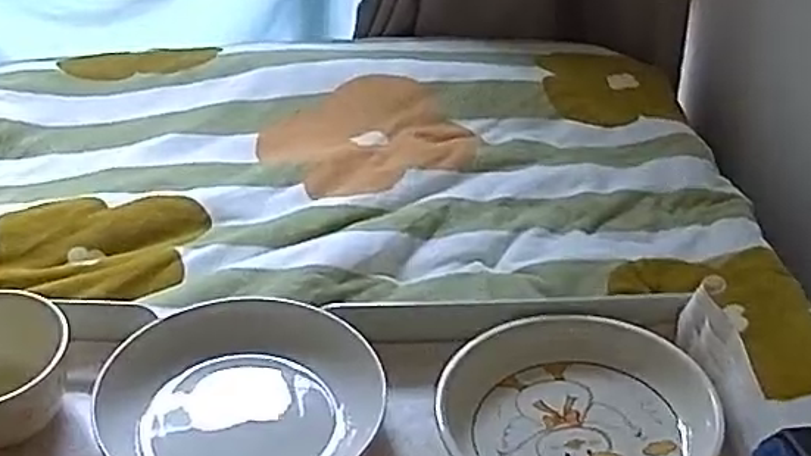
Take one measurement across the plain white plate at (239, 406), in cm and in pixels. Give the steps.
Physical size ≈ 18.7 cm
Opposite edges: (91, 408), (384, 408)
Size in pixels = 384 - 91 = 293 px
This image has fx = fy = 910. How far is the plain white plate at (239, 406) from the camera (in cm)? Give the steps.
Depth = focal length × physical size / size in pixels = 910 × 18.7 / 293 = 58.1 cm
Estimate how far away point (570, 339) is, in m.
0.596
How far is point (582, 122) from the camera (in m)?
1.257
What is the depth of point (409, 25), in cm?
158.6
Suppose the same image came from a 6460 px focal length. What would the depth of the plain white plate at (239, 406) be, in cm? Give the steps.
Depth = focal length × physical size / size in pixels = 6460 × 18.7 / 293 = 412.3 cm
